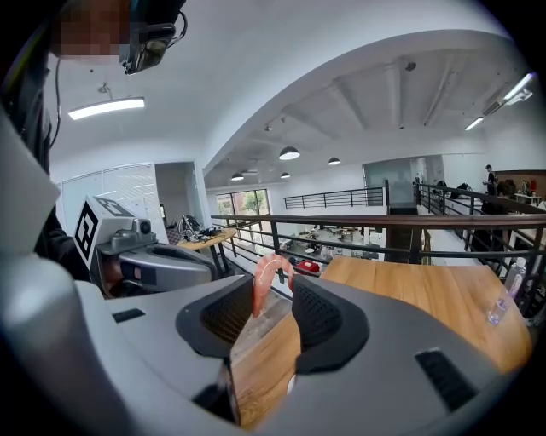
Camera-to-point at (193, 192) range?
=> Approximately 291 centimeters
Let me know the depth of the point at (246, 257).
=> Approximately 219 centimeters
what's the gap in depth from the point at (188, 143) to the point at (351, 171)
=> Approximately 271 centimeters
What is the depth value of the point at (159, 151)?
=> Approximately 198 centimeters
i need the depth for the point at (156, 231)
=> Approximately 208 centimeters
Could you estimate how far the point at (240, 185) is from the camera?
=> Approximately 601 centimeters
